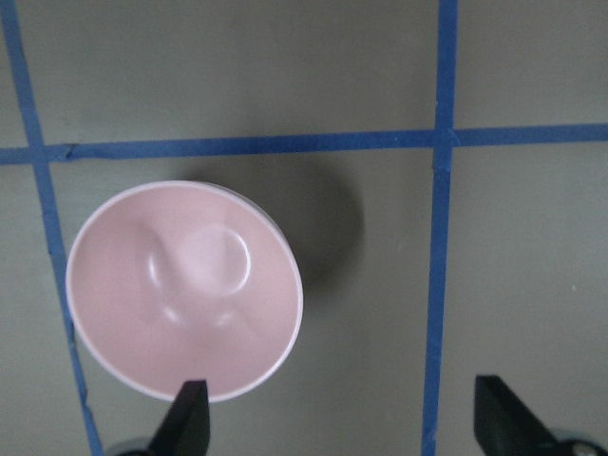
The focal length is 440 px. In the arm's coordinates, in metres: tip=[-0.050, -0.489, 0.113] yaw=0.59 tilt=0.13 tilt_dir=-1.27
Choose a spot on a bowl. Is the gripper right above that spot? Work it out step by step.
Bowl: at (185, 285)
Where the gripper would land: (333, 281)
Error right in the picture: about -0.091 m
Error up in the picture: about -0.001 m
Picture right, in the arm's axes = (cos(yaw), sin(yaw)) = (cos(0.59), sin(0.59)) = (0.831, 0.556)
Picture up, in the arm's axes = (-sin(yaw), cos(yaw)) = (-0.556, 0.831)
Move = error right * picture right + error up * picture up = -0.091 * (0.831, 0.556) + (-0.001) * (-0.556, 0.831) = (-0.075, -0.051) m
Goal = tip + move = (-0.050, -0.489) + (-0.075, -0.051) = (-0.125, -0.540) m
Length of the move = sqrt((-0.075)^2 + (-0.051)^2) = 0.091 m
Lined up (within 0.02 m)? 0.091 >= 0.02, so no
